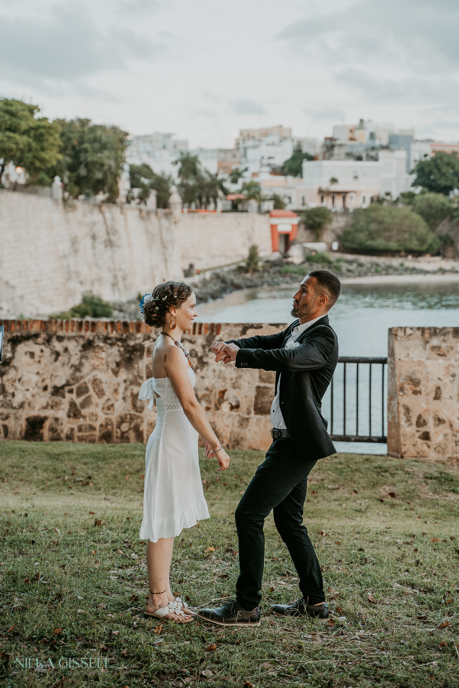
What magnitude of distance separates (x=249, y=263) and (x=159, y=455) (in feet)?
189

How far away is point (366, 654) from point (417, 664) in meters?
0.21

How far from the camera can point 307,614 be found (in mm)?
2875

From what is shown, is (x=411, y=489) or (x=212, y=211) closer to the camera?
(x=411, y=489)

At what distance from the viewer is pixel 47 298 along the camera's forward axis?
27.9 metres

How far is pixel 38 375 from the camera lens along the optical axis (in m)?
6.84

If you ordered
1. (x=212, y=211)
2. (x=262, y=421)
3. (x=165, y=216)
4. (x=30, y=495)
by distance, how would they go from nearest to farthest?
(x=30, y=495) → (x=262, y=421) → (x=165, y=216) → (x=212, y=211)

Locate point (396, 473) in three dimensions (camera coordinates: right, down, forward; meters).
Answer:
(1.60, 1.24, 5.85)

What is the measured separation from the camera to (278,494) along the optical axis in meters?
2.76

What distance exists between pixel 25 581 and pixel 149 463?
1.03 meters

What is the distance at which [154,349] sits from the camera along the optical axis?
2736 millimetres

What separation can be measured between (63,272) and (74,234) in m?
2.55

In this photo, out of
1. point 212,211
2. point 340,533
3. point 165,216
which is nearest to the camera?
point 340,533

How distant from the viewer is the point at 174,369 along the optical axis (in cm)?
273

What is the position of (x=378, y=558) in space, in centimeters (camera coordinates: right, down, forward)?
(90, 129, 365)

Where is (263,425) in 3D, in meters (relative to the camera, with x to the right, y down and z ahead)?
(0.37, 0.90, 6.68)

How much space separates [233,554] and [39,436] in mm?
3849

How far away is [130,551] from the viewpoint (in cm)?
369

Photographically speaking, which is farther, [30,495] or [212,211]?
[212,211]

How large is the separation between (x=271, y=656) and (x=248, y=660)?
109 mm

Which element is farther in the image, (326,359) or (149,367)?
(149,367)

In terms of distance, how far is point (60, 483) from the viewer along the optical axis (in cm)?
564

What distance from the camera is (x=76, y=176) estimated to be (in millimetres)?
34531
